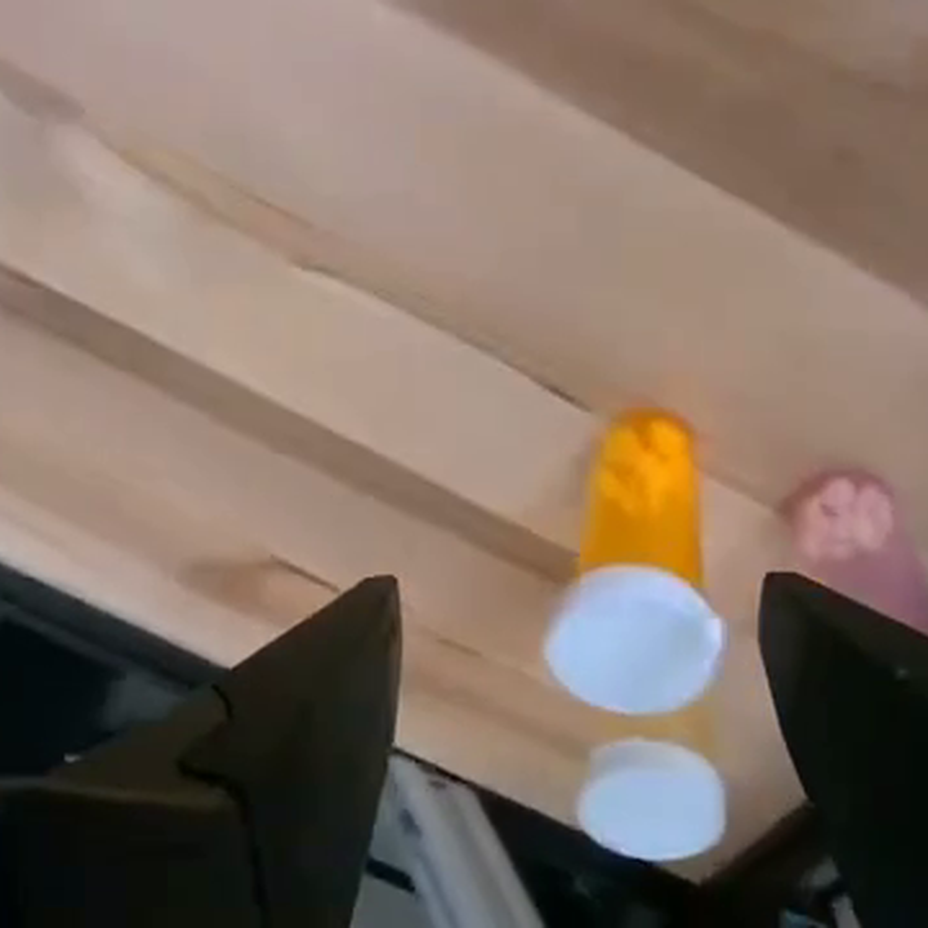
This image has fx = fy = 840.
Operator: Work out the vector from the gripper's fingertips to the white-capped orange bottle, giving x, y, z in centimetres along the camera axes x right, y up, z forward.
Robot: [0.9, -0.9, 2.4]
